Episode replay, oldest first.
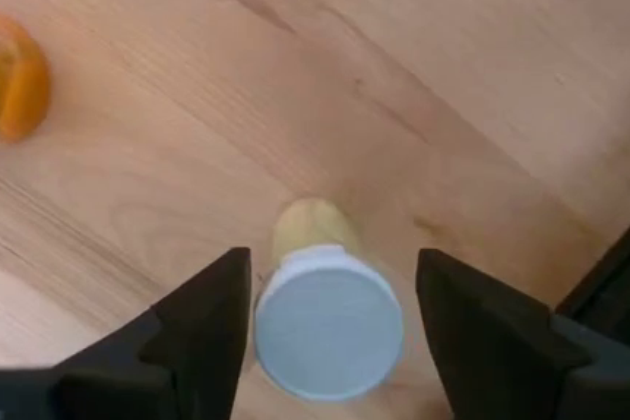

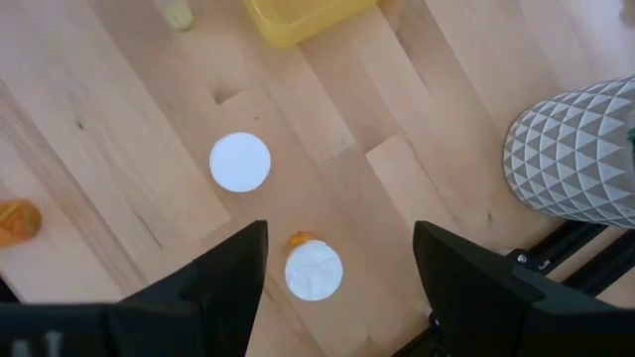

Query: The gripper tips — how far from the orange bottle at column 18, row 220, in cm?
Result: Approximately 29.0cm
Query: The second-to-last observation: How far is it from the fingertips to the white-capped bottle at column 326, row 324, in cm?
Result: Approximately 2.9cm
